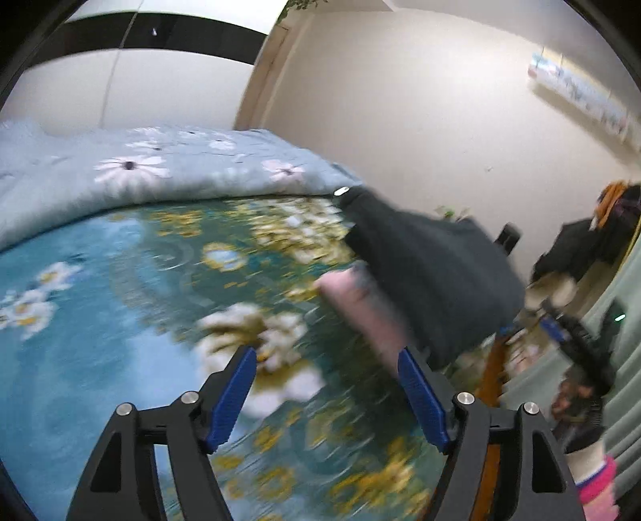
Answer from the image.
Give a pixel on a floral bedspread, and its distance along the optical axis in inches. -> (120, 289), 10 in
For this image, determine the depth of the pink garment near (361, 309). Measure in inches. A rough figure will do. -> roughly 14 in
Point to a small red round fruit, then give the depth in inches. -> no small red round fruit in this image
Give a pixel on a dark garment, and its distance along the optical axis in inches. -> (433, 273), 9 in
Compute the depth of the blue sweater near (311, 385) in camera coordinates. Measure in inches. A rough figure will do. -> not in frame
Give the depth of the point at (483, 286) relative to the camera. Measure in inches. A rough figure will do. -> roughly 10 in
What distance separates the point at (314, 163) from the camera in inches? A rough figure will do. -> roughly 32 in
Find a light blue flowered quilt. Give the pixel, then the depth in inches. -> (140, 168), 15 in
